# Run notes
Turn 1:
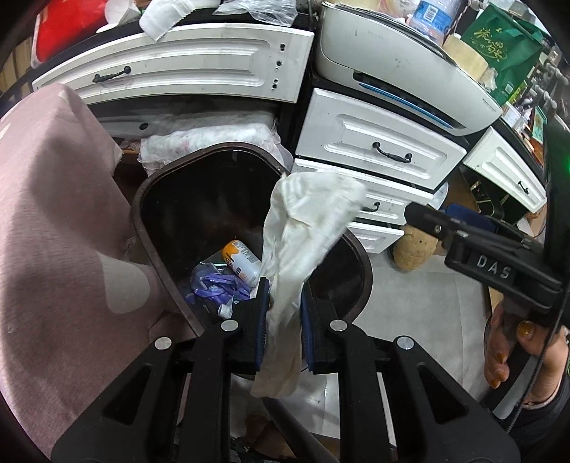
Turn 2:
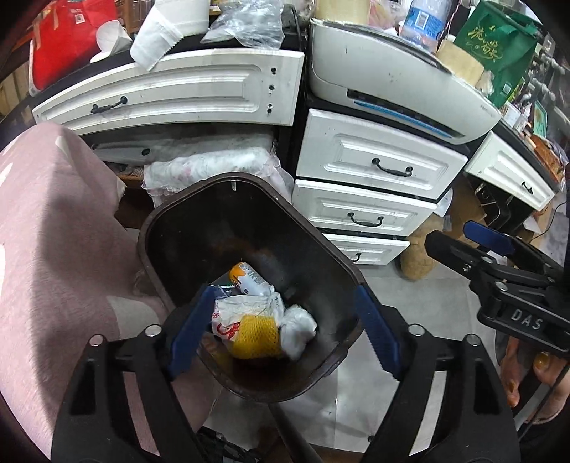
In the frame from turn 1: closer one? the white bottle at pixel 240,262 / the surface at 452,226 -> the surface at 452,226
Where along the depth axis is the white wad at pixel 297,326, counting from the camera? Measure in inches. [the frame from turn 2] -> 15.3 in
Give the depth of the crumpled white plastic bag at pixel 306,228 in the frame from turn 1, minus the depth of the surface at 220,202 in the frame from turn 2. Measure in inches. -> -9.5 in
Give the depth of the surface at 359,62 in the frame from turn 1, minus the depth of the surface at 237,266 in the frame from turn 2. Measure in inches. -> -9.4 in
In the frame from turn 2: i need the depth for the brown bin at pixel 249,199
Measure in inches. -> 13.7 in
